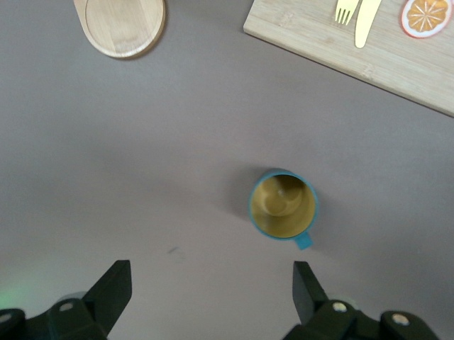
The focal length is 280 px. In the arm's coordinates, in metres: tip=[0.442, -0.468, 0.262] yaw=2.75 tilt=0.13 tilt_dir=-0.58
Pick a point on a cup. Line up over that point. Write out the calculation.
Cup: at (282, 208)
Going straight down, the gripper lands at: (244, 201)
Error right in the image: about 0.058 m
Error up in the image: about -0.010 m
Image right, in the arm's axes = (cos(yaw), sin(yaw)) = (cos(2.75), sin(2.75)) = (-0.924, 0.382)
Image up, in the arm's axes = (-sin(yaw), cos(yaw)) = (-0.382, -0.924)
Move = error right * image right + error up * image up = 0.058 * (-0.924, 0.382) + (-0.010) * (-0.382, -0.924) = (-0.050, 0.031) m
Goal = tip + move = (0.442, -0.468) + (-0.050, 0.031) = (0.392, -0.437) m
Length of the move = sqrt((-0.050)^2 + 0.031^2) = 0.059 m
Lined up before the move (within 0.02 m)? 0.059 >= 0.02, so no
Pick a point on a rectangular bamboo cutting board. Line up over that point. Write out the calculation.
Rectangular bamboo cutting board: at (412, 67)
Going straight down, the gripper lands at: (244, 201)
Error right in the image: about 0.231 m
Error up in the image: about 0.186 m
Image right, in the arm's axes = (cos(yaw), sin(yaw)) = (cos(2.75), sin(2.75)) = (-0.924, 0.382)
Image up, in the arm's axes = (-sin(yaw), cos(yaw)) = (-0.382, -0.924)
Move = error right * image right + error up * image up = 0.231 * (-0.924, 0.382) + 0.186 * (-0.382, -0.924) = (-0.284, -0.084) m
Goal = tip + move = (0.442, -0.468) + (-0.284, -0.084) = (0.158, -0.552) m
Length of the move = sqrt((-0.284)^2 + (-0.084)^2) = 0.296 m
Lined up before the move (within 0.02 m)? 0.296 >= 0.02, so no
